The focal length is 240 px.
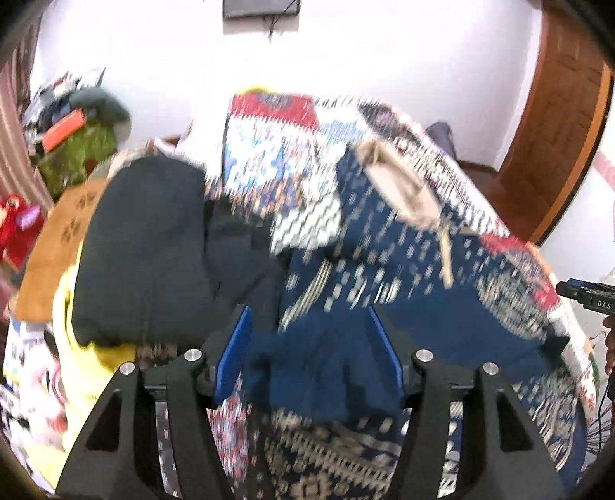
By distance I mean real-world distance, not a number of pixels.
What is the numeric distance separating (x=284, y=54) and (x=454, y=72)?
1145mm

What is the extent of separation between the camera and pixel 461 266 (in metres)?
0.287

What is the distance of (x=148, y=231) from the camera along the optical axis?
8.51 inches

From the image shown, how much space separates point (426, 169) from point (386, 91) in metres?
1.069

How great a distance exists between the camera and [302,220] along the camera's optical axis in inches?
14.36

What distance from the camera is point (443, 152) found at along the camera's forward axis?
23.20 inches

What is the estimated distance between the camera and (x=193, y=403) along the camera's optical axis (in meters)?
0.055

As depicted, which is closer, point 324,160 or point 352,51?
point 324,160

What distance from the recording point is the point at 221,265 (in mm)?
244

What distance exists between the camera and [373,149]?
432 millimetres

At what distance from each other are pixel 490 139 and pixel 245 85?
2.001 meters

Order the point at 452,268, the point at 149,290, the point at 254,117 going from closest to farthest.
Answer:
the point at 149,290 → the point at 452,268 → the point at 254,117

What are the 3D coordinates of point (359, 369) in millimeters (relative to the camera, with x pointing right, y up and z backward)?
(47, -108, -193)

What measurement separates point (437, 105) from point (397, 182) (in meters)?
1.478

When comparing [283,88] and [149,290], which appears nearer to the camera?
[149,290]

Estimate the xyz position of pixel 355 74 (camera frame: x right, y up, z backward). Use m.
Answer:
(0.283, 1.040, -1.107)

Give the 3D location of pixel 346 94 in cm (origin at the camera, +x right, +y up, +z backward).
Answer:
(23.4, 94.7, -121.2)

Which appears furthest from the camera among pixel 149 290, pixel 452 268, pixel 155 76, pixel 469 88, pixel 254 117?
pixel 469 88

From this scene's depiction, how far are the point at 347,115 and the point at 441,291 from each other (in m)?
0.577

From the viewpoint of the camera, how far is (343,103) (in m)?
0.658

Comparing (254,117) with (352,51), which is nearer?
(254,117)

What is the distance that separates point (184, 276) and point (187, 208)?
0.349 feet

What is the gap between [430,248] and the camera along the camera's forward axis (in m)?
0.294
